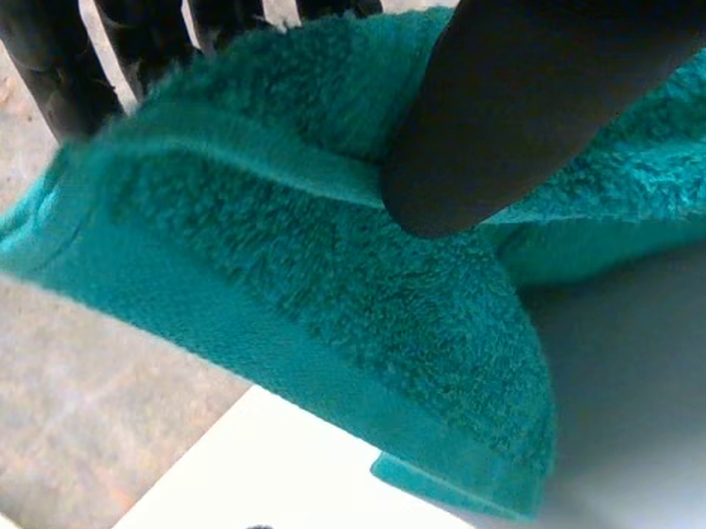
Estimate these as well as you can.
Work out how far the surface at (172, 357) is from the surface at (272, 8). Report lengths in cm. 40.4 cm
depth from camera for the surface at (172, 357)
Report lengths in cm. 65.1 cm
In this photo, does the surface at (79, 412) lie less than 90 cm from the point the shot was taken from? Yep
